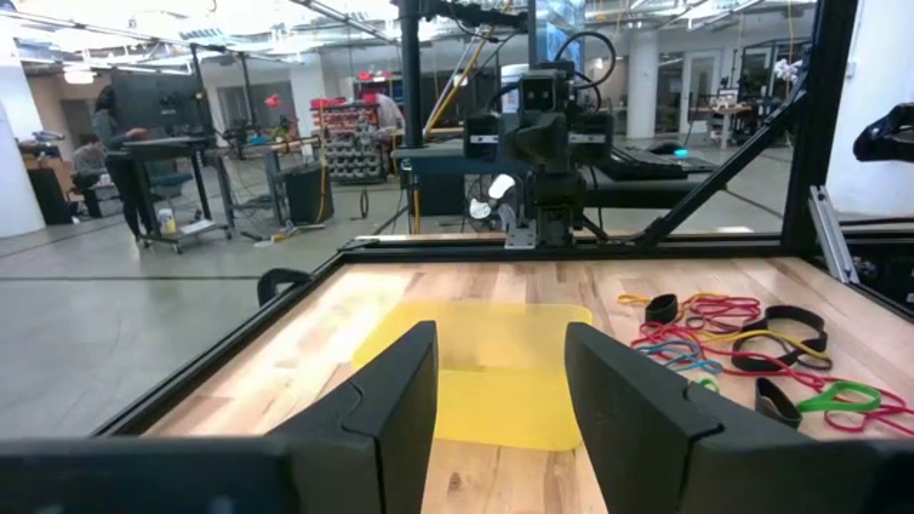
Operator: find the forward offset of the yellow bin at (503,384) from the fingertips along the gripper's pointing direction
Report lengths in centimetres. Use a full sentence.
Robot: In the gripper's forward direction, the gap from the tips to the yellow bin at (503,384) measures 18.7 cm.
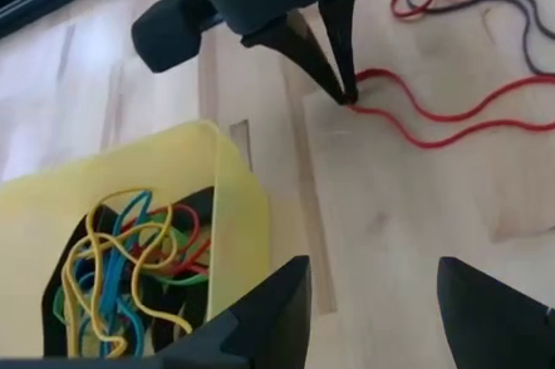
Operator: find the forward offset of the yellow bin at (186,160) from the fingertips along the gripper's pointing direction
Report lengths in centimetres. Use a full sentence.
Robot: In the gripper's forward direction, the gap from the tips to the yellow bin at (186,160) measures 14.3 cm.
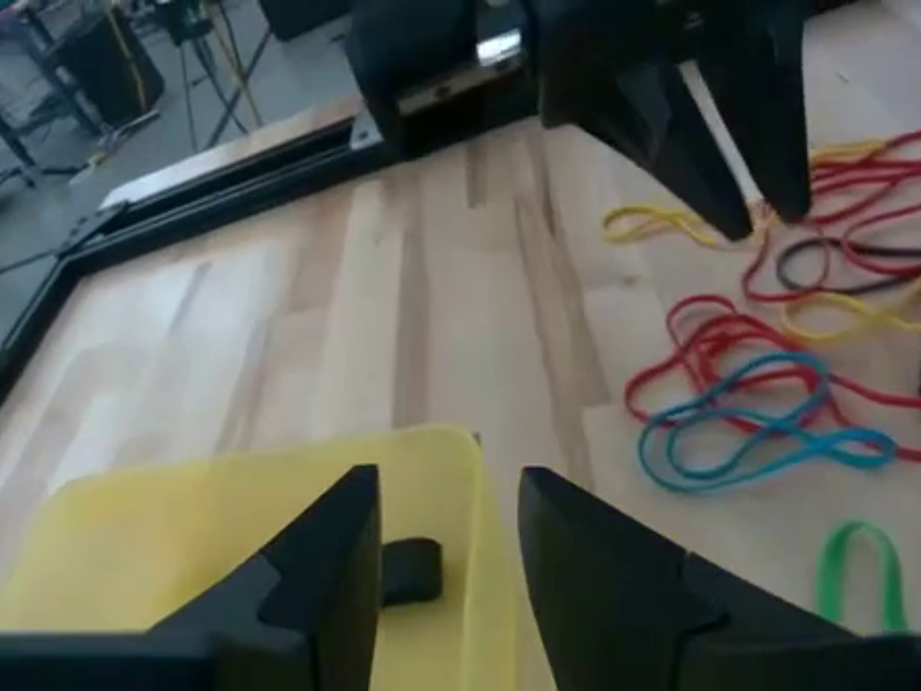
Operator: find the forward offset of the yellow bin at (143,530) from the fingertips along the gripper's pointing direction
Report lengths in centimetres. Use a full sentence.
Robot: In the gripper's forward direction, the gap from the tips to the yellow bin at (143,530) measures 14.7 cm.
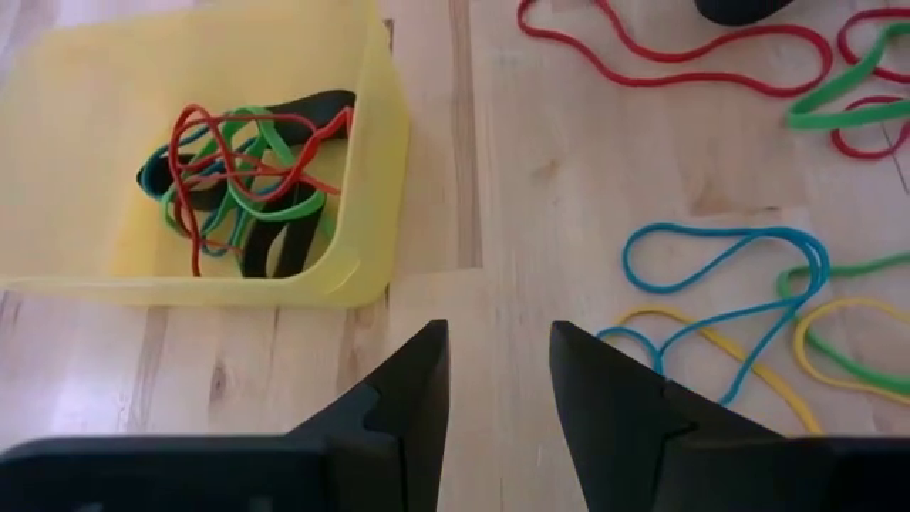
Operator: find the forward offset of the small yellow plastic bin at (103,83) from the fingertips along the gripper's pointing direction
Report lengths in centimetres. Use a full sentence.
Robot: In the gripper's forward direction, the gap from the tips to the small yellow plastic bin at (103,83) measures 15.7 cm.
